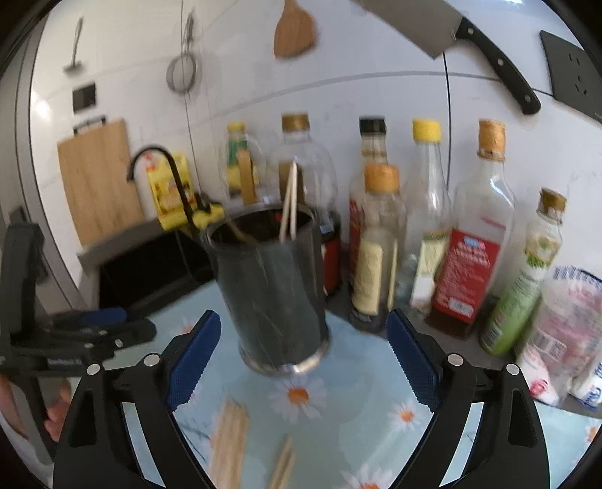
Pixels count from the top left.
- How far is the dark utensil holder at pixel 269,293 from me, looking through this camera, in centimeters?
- 18 centimeters
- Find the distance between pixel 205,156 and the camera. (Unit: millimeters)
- 661 millimeters
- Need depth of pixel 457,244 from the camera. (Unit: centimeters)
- 20 centimeters
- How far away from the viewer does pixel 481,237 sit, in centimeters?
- 18 centimeters
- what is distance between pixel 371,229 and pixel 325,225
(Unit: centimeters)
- 8 centimeters
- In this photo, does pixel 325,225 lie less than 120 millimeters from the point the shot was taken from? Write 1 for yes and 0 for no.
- 0
